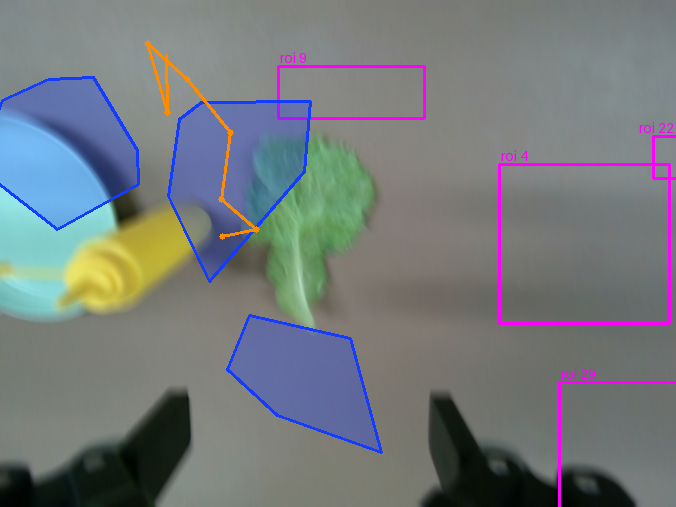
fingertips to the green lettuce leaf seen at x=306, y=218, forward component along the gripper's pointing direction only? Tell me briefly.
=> Something like 211 millimetres.
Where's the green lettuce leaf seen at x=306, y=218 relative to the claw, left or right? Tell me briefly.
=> Easy: left.
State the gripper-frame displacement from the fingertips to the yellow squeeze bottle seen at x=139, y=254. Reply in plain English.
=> 124 millimetres left, 48 millimetres up and 117 millimetres forward to reach the yellow squeeze bottle seen at x=139, y=254.
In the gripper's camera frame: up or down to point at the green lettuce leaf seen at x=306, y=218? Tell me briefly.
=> Up, toward the green lettuce leaf seen at x=306, y=218.
